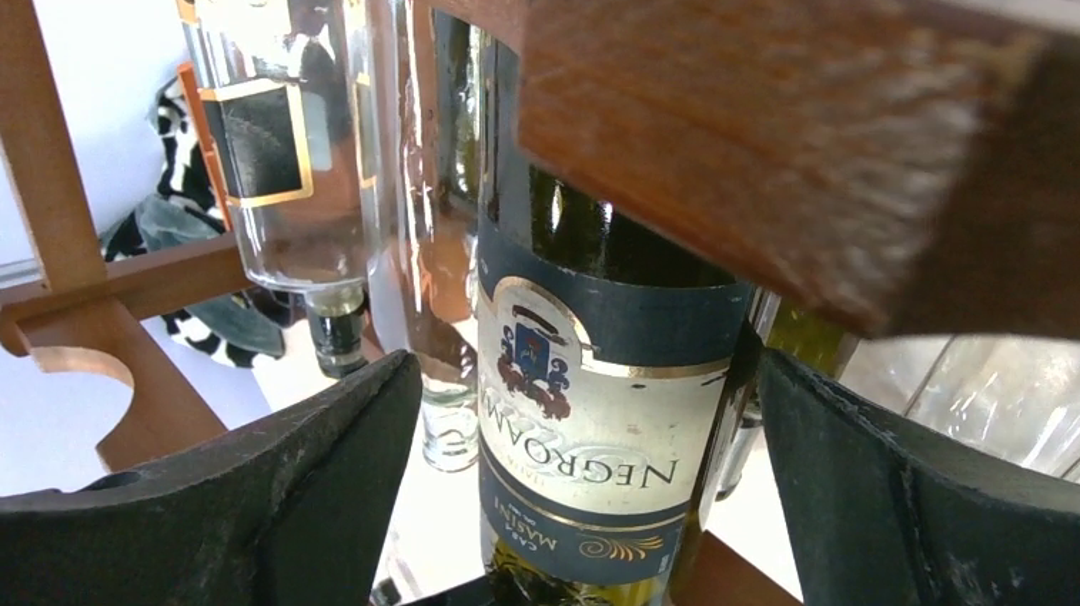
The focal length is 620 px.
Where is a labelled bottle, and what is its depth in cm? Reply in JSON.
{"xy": [619, 341], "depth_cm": 12.7}
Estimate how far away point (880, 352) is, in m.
0.289
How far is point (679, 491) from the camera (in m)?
0.159
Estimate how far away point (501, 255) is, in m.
0.133
